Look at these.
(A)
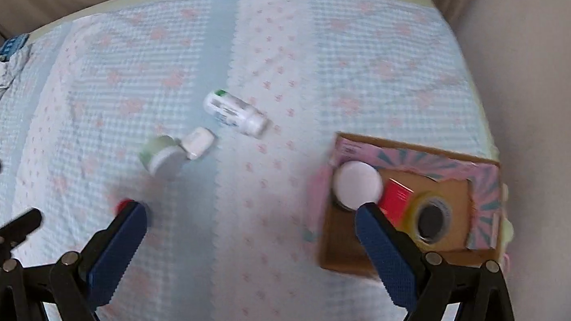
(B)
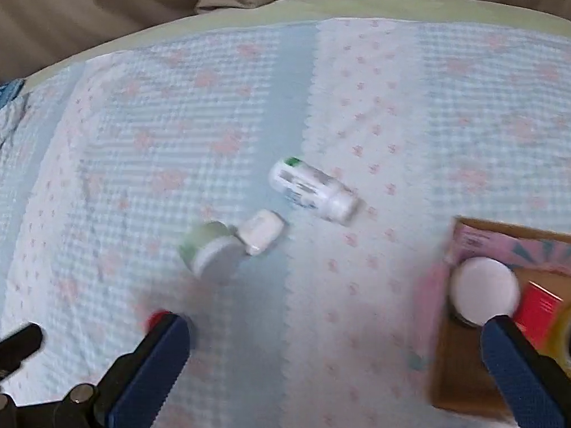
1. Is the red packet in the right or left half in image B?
right
